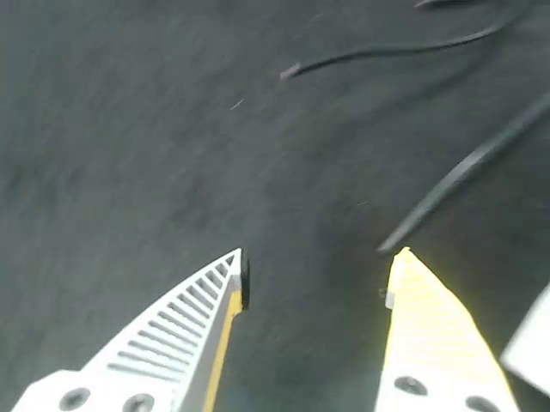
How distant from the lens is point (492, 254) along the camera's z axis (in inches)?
7.02

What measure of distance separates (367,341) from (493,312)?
0.189ft

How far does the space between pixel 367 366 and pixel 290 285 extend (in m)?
0.050

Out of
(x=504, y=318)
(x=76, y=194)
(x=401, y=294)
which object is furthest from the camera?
(x=76, y=194)

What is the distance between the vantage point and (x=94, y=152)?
19.9 cm

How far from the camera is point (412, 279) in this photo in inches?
4.09

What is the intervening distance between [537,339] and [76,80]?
0.249m

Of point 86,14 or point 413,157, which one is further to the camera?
point 86,14

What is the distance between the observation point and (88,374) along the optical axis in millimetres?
75

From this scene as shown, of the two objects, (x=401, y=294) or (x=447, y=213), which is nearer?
(x=401, y=294)

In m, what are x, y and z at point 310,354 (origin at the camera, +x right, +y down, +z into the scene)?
(0.021, 0.070, 0.180)

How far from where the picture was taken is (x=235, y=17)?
0.198m

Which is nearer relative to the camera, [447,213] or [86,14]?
[447,213]

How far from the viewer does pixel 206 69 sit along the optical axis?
0.197m

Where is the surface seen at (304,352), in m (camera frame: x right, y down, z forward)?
(0.018, 0.070, 0.181)

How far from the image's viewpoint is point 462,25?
18.8cm

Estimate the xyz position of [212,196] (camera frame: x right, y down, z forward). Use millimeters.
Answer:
(-26, -3, 192)

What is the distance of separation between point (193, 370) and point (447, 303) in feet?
0.197

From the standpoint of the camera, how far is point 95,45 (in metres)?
0.204

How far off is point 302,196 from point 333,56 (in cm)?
7.1

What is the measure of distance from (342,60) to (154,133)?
100 mm

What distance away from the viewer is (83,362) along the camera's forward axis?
7.47 inches

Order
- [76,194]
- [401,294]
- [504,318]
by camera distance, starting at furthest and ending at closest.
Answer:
[76,194], [504,318], [401,294]
